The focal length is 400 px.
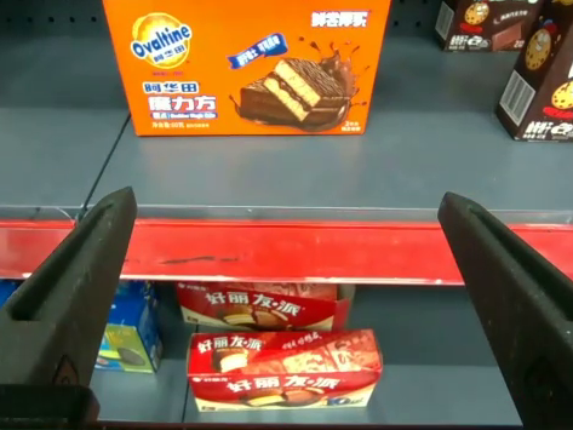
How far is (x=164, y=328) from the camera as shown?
24.46 inches

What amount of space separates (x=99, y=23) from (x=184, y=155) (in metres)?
0.265

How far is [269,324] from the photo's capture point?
2.012 ft

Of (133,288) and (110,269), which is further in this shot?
(133,288)

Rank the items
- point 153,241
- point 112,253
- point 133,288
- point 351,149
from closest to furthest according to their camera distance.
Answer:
point 112,253 → point 153,241 → point 351,149 → point 133,288

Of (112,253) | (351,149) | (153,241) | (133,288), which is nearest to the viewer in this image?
(112,253)

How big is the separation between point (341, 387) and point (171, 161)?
1.291ft

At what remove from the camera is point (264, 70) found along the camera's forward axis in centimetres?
28.1

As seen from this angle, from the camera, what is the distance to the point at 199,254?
253mm

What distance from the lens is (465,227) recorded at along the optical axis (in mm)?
110

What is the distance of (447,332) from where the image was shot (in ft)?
2.187

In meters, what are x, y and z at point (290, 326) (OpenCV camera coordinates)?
(0.005, 0.170, 0.608)

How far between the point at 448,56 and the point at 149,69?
334 mm

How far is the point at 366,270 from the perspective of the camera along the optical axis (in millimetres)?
256

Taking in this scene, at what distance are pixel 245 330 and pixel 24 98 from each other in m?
0.443

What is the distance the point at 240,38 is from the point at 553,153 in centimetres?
24.9

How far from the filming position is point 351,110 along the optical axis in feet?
1.031

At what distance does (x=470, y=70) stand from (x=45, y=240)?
16.62 inches

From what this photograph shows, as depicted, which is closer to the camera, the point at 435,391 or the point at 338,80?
the point at 338,80

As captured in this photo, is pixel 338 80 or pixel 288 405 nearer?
pixel 338 80

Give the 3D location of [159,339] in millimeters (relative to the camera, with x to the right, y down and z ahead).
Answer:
(-193, 190, 593)

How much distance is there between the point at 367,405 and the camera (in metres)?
0.580

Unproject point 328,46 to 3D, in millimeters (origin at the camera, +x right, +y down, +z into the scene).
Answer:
(29, -116, 276)
